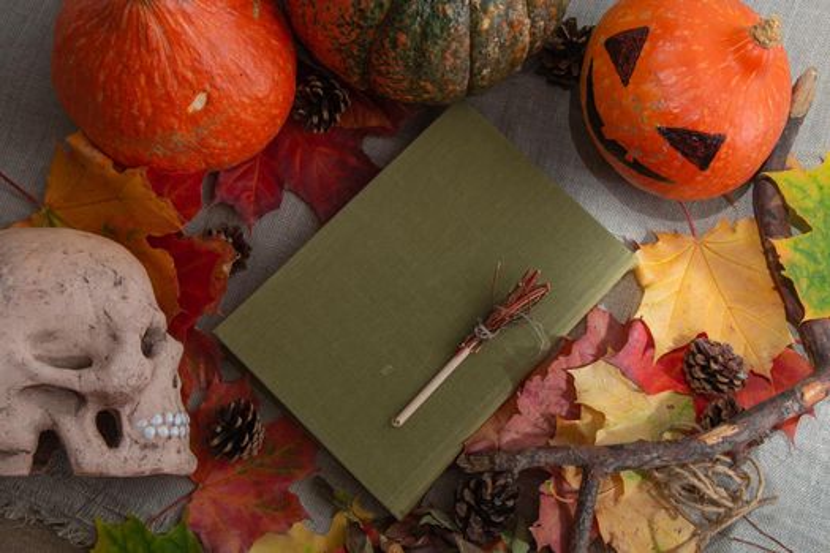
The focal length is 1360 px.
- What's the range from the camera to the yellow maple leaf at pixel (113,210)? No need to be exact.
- Approx. 0.83m
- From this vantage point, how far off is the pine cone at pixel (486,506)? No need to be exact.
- Approx. 0.84m
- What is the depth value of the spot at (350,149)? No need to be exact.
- Approx. 0.89m
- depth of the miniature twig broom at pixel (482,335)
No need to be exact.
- Approx. 0.85m
